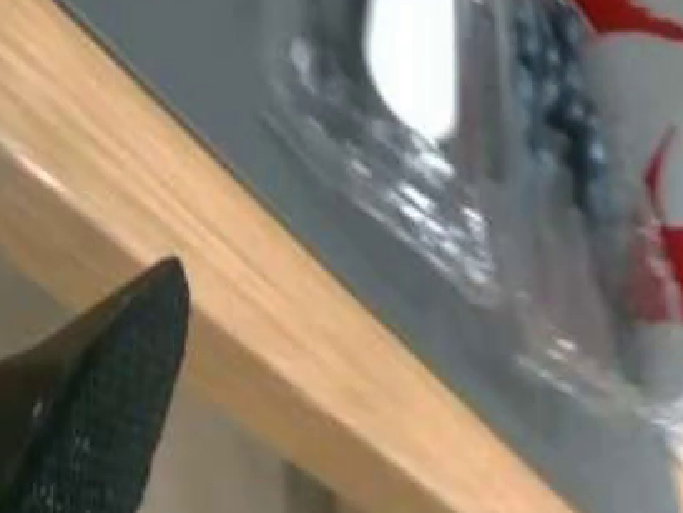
depth reading for the spot at pixel (476, 440) (mm) ... 258
more remote of the spot at pixel (2, 400) and the spot at pixel (329, 122) ... spot at pixel (329, 122)
excess range of the spot at pixel (469, 43) relative to the spot at pixel (319, 233) (mm) ... 68
the spot at pixel (437, 444) distance to camera (mm) ... 237
3D distance between the spot at pixel (476, 440) and the spot at pixel (329, 122) (mm) ... 90
camera range to the spot at pixel (449, 327) (mm) ... 264
the spot at pixel (319, 233) ↔ the spot at pixel (437, 444) distance (mm) ... 60
spatial distance the spot at pixel (2, 400) to the spot at pixel (469, 43) (mm) ... 222
